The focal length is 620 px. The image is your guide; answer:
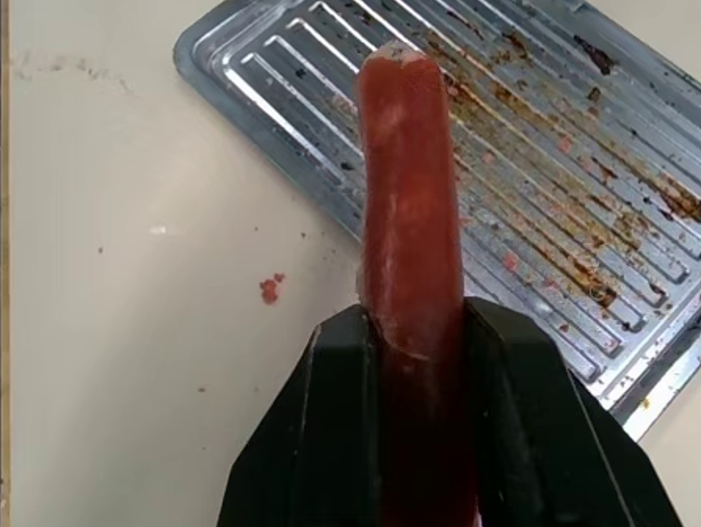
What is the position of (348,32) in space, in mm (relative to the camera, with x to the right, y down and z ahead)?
(0, -94, 254)

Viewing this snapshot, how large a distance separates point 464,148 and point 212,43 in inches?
4.25

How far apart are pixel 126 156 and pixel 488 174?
0.450ft

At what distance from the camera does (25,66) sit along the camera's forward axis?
254 millimetres

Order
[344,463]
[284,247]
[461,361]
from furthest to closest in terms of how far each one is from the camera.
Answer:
[284,247], [461,361], [344,463]

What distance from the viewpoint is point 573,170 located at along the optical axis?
0.757 feet

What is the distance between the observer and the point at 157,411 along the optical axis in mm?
209

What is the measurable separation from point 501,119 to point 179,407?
0.518ft

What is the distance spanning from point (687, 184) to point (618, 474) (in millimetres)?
201

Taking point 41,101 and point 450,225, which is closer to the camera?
point 450,225

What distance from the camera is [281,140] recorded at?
0.235m

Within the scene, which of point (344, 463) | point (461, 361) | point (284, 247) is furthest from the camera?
point (284, 247)

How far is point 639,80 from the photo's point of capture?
0.779 feet

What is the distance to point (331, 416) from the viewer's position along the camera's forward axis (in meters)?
0.067

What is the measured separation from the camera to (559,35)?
24.7 cm

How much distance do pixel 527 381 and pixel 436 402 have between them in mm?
19

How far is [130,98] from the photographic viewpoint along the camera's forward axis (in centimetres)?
24.8

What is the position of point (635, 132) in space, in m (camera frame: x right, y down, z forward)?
(0.110, -0.051, 0.233)

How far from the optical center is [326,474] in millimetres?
60

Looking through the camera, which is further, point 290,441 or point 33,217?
point 33,217

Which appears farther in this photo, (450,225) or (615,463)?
(450,225)

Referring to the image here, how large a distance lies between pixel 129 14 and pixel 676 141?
225 mm

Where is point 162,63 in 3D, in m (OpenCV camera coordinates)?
(-0.075, -0.080, 0.254)
